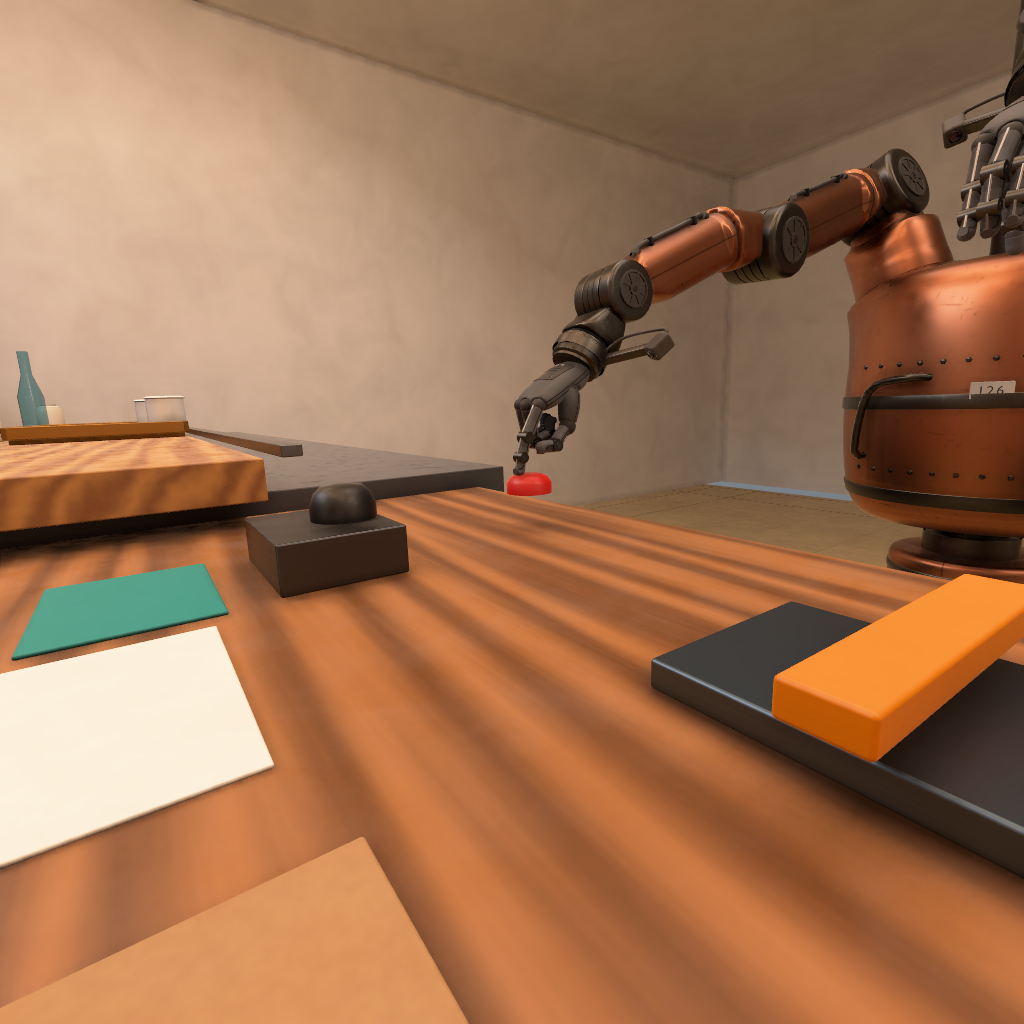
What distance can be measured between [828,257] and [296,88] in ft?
15.145

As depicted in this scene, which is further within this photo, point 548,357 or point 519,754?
point 548,357

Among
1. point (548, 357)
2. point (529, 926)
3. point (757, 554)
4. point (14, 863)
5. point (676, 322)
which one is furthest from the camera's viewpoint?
point (676, 322)

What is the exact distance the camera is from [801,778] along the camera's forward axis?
192mm

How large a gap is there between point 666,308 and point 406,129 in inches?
113.79

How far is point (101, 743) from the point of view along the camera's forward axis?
0.223 meters

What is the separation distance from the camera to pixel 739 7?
322.7 centimetres

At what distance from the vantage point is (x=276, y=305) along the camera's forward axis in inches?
136.83

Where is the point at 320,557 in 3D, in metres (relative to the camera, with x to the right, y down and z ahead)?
(-0.142, 0.034, 0.406)

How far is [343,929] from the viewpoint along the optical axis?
139 mm

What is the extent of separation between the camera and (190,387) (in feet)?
10.743

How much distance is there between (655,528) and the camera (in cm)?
57.3

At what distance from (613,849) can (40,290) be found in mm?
3851

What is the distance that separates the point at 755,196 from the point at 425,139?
359.0cm

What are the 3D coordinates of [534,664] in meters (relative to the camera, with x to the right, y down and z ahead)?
(0.012, 0.079, 0.283)

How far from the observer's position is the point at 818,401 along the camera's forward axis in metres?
5.356

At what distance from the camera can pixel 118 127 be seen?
115.16 inches

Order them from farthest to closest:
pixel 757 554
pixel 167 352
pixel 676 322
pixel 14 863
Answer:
1. pixel 676 322
2. pixel 167 352
3. pixel 757 554
4. pixel 14 863

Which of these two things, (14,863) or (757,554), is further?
(757,554)

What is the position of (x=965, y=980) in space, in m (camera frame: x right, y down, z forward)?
(0.103, 0.106, 0.124)

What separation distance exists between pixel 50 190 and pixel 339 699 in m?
3.840

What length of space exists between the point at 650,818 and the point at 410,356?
4121 millimetres

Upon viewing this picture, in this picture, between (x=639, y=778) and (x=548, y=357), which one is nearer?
(x=639, y=778)
